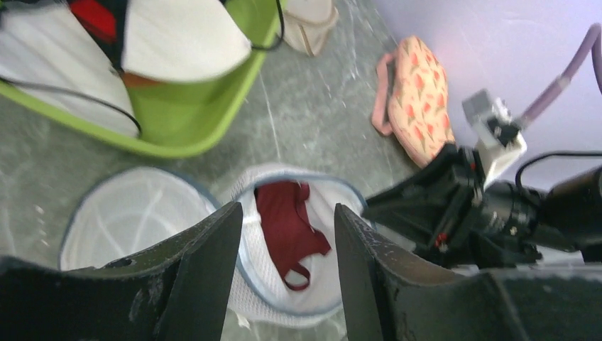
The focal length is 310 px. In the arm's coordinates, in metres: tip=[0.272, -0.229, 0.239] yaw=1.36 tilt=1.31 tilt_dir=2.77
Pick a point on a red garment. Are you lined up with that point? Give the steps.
Red garment: at (295, 241)
Going straight down, the gripper lands at: (181, 253)
Gap right in the picture ≈ 0.119 m
Gap up in the picture ≈ 0.018 m
Picture right, in the arm's axes = (cos(yaw), sin(yaw)) = (cos(1.36), sin(1.36)) = (0.209, 0.978)
Picture up, in the arm's axes = (-sin(yaw), cos(yaw)) = (-0.978, 0.209)
Move = gap right × picture right + gap up × picture up = 0.119 × (0.209, 0.978) + 0.018 × (-0.978, 0.209) = (0.007, 0.120) m
Goal = tip + move = (0.272, -0.229) + (0.007, 0.120) = (0.279, -0.109) m
Distance to move = √(0.007² + 0.120²) = 0.120 m
Lined up (within 0.02 m)? 0.120 ≥ 0.02, so no
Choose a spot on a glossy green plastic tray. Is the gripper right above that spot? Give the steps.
Glossy green plastic tray: at (184, 113)
Going straight down, the gripper lands at: (181, 253)
Gap right in the picture ≈ -0.022 m
Gap up in the picture ≈ 0.164 m
Picture right, in the arm's axes = (cos(yaw), sin(yaw)) = (cos(1.36), sin(1.36)) = (0.209, 0.978)
Picture up, in the arm's axes = (-sin(yaw), cos(yaw)) = (-0.978, 0.209)
Move = gap right × picture right + gap up × picture up = -0.022 × (0.209, 0.978) + 0.164 × (-0.978, 0.209) = (-0.165, 0.013) m
Goal = tip + move = (0.272, -0.229) + (-0.165, 0.013) = (0.107, -0.216) m
Distance to move = √((-0.165)² + 0.013²) = 0.166 m
Lined up (within 0.02 m)? 0.166 ≥ 0.02, so no
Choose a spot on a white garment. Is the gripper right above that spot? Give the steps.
White garment: at (51, 53)
Going straight down, the gripper lands at: (181, 253)
Gap right in the picture ≈ -0.148 m
Gap up in the picture ≈ 0.156 m
Picture right, in the arm's axes = (cos(yaw), sin(yaw)) = (cos(1.36), sin(1.36)) = (0.209, 0.978)
Picture up, in the arm's axes = (-sin(yaw), cos(yaw)) = (-0.978, 0.209)
Move = gap right × picture right + gap up × picture up = -0.148 × (0.209, 0.978) + 0.156 × (-0.978, 0.209) = (-0.183, -0.112) m
Goal = tip + move = (0.272, -0.229) + (-0.183, -0.112) = (0.089, -0.341) m
Distance to move = √((-0.183)² + (-0.112)²) = 0.215 m
Lined up (within 0.02 m)? 0.215 ≥ 0.02, so no
